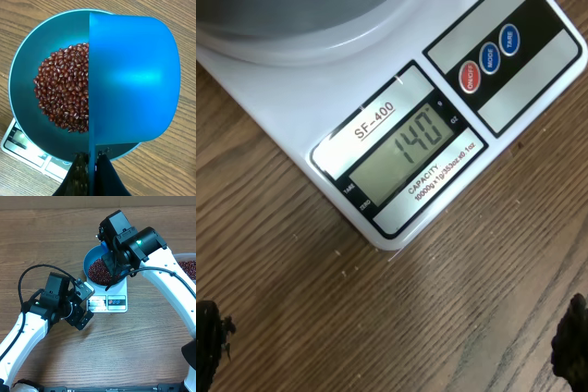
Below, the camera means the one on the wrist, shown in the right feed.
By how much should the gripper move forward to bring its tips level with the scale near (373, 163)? 8.4 cm
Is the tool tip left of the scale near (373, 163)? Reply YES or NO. NO
